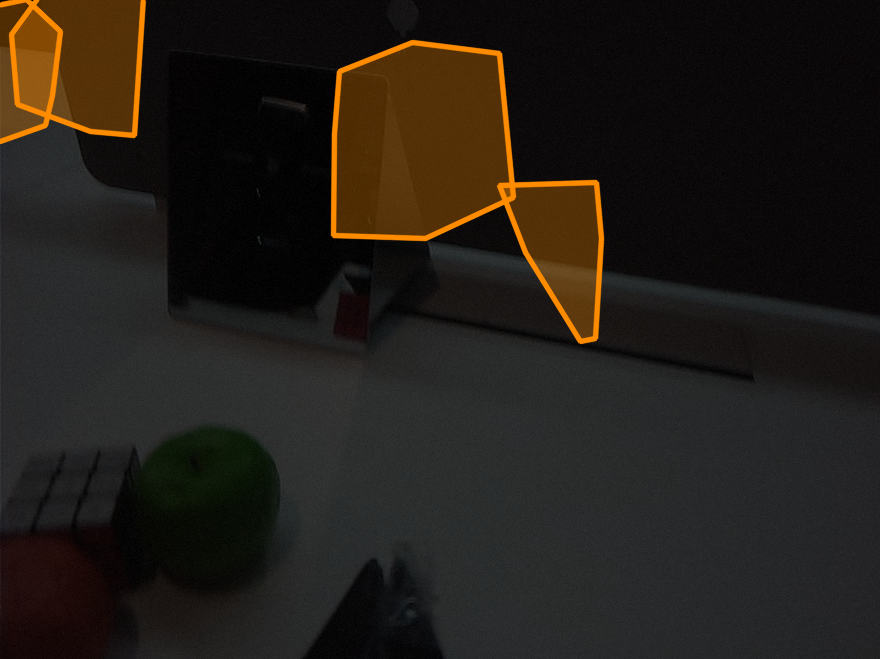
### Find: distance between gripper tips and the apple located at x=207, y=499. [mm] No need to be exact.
268 millimeters

